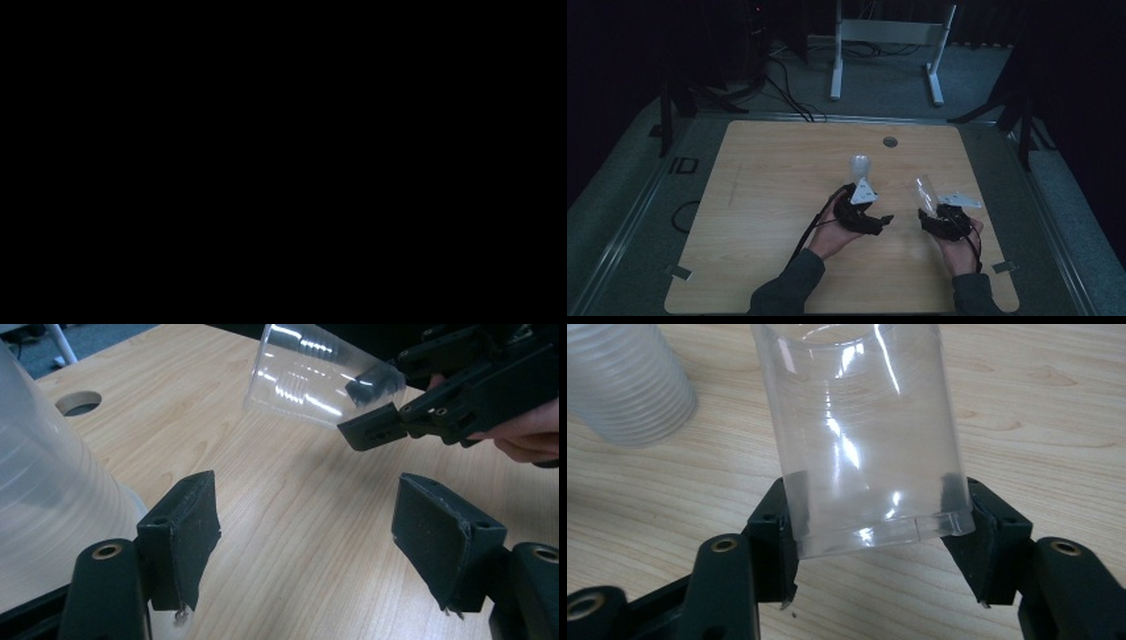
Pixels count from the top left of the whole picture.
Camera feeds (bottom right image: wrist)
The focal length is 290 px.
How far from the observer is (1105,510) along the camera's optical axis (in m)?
0.177

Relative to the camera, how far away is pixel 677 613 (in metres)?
0.063

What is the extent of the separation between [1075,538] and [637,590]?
245 millimetres

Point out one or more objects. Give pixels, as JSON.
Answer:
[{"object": "clear plastic cup", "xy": [864, 436]}]

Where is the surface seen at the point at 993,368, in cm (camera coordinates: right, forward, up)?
(12.7, 24.5, 9.8)

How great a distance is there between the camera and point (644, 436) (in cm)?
18.9

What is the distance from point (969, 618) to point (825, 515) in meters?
0.117

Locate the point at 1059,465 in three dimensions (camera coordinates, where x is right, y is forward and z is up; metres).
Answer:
(0.146, 0.194, 0.011)

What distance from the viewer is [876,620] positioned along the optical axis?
14.3cm

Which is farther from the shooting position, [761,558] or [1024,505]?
[1024,505]

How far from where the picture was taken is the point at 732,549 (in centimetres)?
6.5

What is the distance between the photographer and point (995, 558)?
7.2 centimetres

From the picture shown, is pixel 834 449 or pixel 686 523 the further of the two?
pixel 686 523

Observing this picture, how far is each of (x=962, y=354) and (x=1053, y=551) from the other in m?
0.237

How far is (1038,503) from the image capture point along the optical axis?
17.8cm

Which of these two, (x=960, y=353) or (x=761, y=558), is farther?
(x=960, y=353)

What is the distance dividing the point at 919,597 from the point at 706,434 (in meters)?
0.174

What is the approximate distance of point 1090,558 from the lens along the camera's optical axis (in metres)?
0.062
